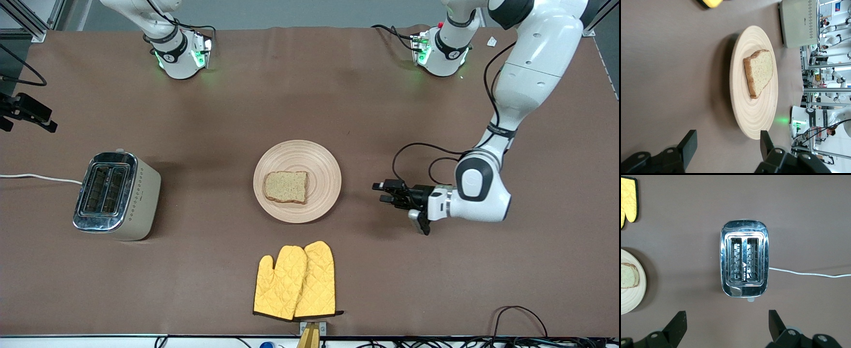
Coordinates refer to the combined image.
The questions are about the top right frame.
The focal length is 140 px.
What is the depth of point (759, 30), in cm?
37.2
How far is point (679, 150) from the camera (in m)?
0.115
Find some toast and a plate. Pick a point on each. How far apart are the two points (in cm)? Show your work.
Toast: pixel (759, 72), depth ≈ 39.4 cm
Plate: pixel (754, 115), depth ≈ 39.5 cm
Difference across the image ≈ 12.2 cm
Depth difference = 39.5 - 39.4 = 0.1 cm
Straight-line distance = sqrt(difference across the image^2 + depth difference^2) = sqrt(12.2^2 + 0.1^2) = 12.2 cm
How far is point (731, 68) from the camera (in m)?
0.269
